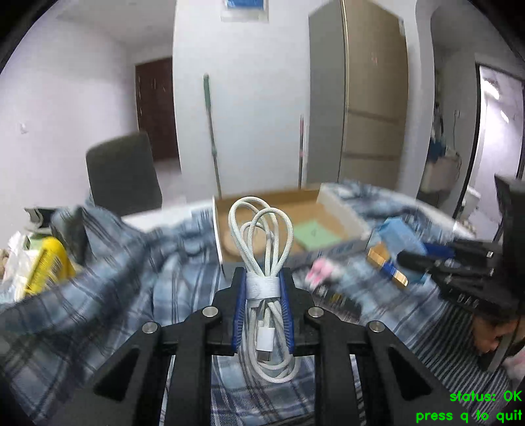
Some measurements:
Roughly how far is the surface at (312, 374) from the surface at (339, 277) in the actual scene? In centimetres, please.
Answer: 14
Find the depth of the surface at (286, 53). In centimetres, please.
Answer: 105
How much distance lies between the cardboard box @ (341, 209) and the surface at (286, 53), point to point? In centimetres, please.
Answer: 134
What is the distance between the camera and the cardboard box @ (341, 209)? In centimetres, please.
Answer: 38
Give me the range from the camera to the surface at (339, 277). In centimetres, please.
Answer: 26
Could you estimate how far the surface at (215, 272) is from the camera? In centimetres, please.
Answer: 29
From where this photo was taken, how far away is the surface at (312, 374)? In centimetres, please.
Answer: 16
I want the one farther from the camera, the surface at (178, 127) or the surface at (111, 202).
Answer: surface at (178, 127)
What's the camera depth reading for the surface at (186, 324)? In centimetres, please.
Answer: 7
